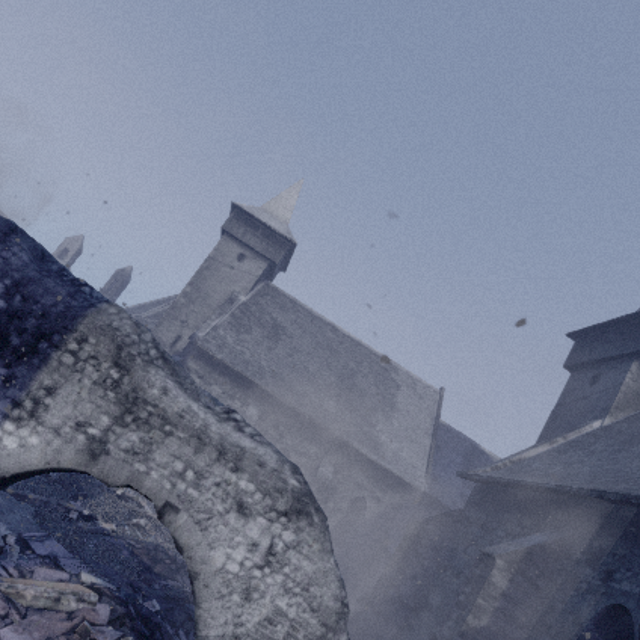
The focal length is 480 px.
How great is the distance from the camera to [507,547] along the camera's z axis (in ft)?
35.6

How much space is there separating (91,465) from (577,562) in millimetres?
10141

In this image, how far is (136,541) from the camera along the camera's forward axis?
1201 cm

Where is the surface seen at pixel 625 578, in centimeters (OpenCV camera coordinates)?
(548, 472, 901)

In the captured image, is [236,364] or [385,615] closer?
[385,615]

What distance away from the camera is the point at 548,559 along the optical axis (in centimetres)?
1065

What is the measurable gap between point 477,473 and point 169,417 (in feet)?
41.4

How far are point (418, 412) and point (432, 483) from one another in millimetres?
4181

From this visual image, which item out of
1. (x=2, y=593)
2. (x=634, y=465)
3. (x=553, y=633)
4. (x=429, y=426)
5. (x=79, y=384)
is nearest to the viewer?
(x=79, y=384)

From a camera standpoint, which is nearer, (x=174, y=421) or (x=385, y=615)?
(x=174, y=421)

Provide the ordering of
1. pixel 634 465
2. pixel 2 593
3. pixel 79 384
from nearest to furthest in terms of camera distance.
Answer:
pixel 79 384
pixel 2 593
pixel 634 465

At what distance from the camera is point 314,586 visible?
167 inches

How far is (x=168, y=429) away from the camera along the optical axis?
4.52 metres

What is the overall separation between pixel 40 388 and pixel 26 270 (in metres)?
1.27

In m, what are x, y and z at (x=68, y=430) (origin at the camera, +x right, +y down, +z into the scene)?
(-2.44, 1.08, 4.40)

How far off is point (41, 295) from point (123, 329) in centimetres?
90

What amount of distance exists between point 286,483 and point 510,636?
8625 mm

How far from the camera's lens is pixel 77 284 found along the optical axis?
5.10 meters

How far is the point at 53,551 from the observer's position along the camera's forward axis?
29.9 feet

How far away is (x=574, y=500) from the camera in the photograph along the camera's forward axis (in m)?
11.4

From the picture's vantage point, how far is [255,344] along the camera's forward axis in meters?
24.7

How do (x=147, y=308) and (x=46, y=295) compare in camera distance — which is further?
(x=147, y=308)

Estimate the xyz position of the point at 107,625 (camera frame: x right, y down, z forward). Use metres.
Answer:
(-3.44, 4.95, 7.26)
